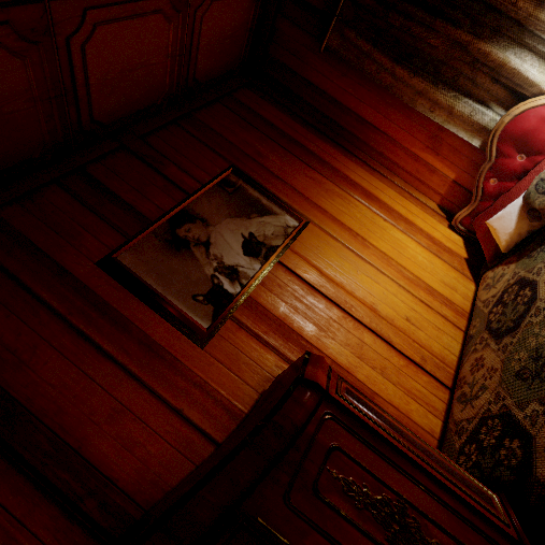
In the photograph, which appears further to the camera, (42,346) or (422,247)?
(422,247)

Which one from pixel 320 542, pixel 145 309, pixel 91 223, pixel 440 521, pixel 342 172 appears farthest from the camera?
pixel 342 172

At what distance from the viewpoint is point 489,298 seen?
80.1 inches

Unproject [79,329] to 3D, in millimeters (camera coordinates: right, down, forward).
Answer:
(-803, 232, 1480)

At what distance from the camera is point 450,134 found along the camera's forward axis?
2.35m

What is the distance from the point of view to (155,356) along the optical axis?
59.8 inches

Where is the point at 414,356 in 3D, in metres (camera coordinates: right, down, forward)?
(0.79, 0.46, 1.92)

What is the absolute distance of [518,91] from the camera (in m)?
1.93

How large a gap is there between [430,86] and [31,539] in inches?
113

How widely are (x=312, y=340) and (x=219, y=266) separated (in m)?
0.61

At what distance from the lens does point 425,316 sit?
2.09m

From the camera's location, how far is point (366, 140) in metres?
2.71

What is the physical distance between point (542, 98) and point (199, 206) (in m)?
2.02

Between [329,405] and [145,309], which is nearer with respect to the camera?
[329,405]

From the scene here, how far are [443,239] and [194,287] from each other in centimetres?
189

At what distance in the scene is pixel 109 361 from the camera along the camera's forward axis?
1456 mm

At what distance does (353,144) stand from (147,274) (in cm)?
201

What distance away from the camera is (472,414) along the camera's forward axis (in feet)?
5.09

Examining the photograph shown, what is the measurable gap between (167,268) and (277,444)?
1.04 metres

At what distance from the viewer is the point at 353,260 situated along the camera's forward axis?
7.03 feet

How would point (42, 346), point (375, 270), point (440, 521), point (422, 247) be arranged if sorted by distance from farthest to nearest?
point (422, 247) → point (375, 270) → point (42, 346) → point (440, 521)

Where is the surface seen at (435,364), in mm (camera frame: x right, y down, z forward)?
(917, 512, 1937)

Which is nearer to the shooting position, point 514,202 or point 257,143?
point 514,202
